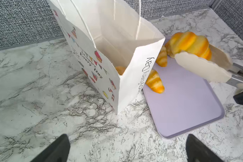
sideways offset the croissant at (x=191, y=44) vs gripper
A rough figure will do. Answer in a sentence.
The left-right offset of the croissant at (x=191, y=44) with respect to the end effector is 12 cm to the right.

left or right of the jaws: the paper bag at (x=107, y=19)
Answer in a sentence.
To line up with the paper bag at (x=107, y=19), the gripper must shift left.

Estimate the distance between the camera and the croissant at (x=191, y=44). A rough figure will do. Answer in a sentence.
The estimated depth of the croissant at (x=191, y=44) from the camera is 21 cm.

